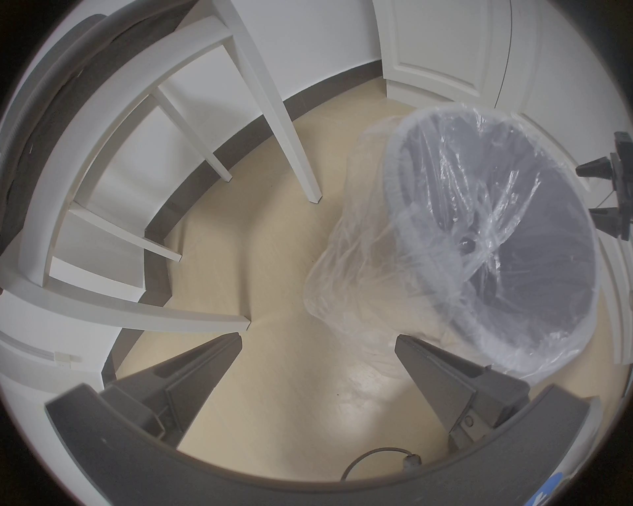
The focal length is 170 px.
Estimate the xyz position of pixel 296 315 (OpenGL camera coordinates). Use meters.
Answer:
(-0.039, -0.118, -0.319)

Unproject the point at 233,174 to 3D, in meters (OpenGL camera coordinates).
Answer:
(-0.310, 0.297, -0.557)

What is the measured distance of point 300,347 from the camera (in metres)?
0.30

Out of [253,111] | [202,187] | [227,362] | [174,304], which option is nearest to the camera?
[227,362]

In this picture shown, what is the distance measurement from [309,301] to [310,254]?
95 millimetres

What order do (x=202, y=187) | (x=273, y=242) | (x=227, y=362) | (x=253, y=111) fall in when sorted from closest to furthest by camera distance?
1. (x=227, y=362)
2. (x=273, y=242)
3. (x=253, y=111)
4. (x=202, y=187)

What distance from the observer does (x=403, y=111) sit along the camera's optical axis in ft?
1.49

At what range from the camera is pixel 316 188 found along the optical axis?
36.6 cm

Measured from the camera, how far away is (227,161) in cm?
55.1

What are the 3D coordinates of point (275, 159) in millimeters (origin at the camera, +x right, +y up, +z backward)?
(-138, 317, -515)

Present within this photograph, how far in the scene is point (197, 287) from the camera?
42.1 cm

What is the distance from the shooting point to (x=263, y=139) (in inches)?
22.75

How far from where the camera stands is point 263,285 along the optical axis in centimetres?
36.0

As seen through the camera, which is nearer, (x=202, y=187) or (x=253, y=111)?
(x=253, y=111)

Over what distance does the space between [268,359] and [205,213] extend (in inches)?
20.20

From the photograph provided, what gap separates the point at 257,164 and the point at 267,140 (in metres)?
0.14

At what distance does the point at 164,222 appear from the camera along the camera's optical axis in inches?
20.89

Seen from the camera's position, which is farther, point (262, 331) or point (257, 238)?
point (257, 238)

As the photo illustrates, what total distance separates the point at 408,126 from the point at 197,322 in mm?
354

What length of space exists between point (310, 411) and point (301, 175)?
1.516 feet

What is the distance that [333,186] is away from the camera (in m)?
0.41

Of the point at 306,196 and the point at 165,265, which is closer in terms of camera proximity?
the point at 306,196

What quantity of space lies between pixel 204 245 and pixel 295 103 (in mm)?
635
